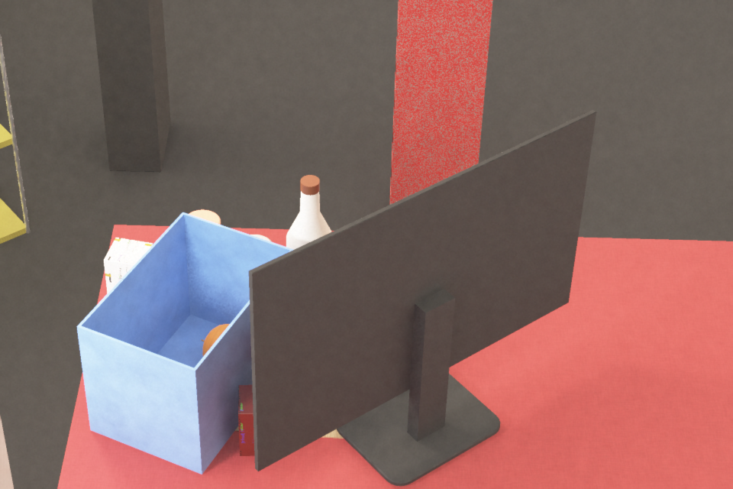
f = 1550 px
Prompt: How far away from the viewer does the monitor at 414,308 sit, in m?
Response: 2.24 meters from the camera.

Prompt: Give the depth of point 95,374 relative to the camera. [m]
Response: Approximately 2.32 meters.

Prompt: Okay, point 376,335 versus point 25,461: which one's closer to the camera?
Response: Point 376,335 is the nearer one.

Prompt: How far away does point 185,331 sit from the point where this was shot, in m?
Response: Maybe 2.58 meters.

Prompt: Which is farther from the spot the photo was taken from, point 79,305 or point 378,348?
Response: The more distant is point 79,305.

